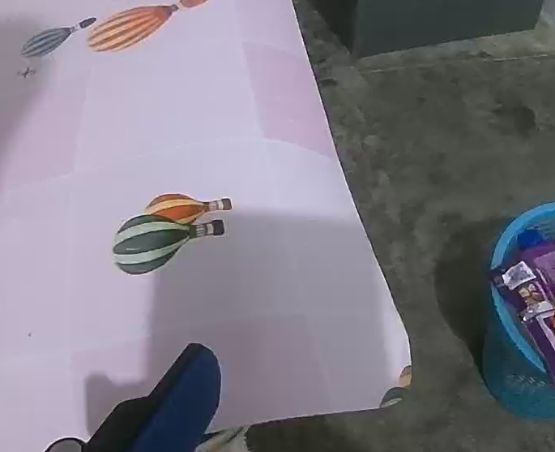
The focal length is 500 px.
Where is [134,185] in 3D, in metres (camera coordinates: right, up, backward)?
(-0.067, 0.018, -0.225)

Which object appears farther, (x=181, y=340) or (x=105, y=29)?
(x=105, y=29)

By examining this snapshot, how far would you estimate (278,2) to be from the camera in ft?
1.096

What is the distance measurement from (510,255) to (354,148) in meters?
0.457

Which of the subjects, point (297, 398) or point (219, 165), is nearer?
point (297, 398)

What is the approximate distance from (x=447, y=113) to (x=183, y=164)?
82.9 cm

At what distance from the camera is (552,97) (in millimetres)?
955

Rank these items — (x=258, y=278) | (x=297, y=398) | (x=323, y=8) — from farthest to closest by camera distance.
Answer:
(x=323, y=8), (x=258, y=278), (x=297, y=398)

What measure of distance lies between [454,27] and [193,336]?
111.3cm

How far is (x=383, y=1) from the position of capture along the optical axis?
3.184ft

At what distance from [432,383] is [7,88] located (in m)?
0.579

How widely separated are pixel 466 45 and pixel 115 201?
1.104 metres

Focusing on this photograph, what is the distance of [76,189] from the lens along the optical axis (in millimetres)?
227

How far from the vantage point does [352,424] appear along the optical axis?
1.954ft

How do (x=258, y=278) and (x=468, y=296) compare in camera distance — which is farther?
(x=468, y=296)

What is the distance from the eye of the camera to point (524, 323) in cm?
41.7

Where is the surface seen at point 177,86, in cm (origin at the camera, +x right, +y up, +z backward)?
(-5.9, 7.6, -27.2)

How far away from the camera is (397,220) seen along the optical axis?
0.786 m

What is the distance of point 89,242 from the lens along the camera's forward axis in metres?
0.206

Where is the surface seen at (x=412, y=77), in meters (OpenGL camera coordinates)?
(0.281, 0.321, -1.019)

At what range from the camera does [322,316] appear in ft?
0.581

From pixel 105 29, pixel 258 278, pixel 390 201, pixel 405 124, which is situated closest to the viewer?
pixel 258 278

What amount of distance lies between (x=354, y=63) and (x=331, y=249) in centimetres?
95.5
